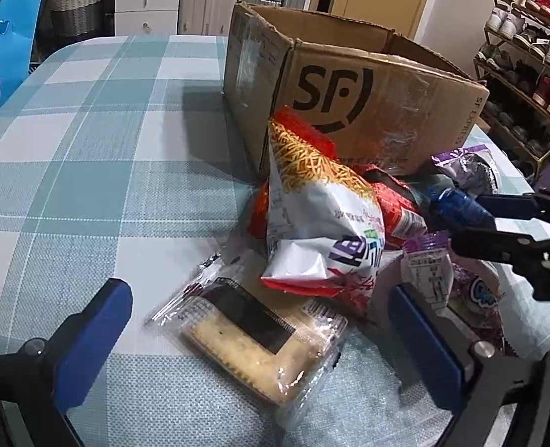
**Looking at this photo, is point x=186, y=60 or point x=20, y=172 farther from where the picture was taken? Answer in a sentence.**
Point x=186, y=60 lies farther out.

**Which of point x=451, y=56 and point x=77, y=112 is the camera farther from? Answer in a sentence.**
It's point x=451, y=56.

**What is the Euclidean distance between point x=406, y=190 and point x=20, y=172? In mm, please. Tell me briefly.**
About 373 mm, straight-line.

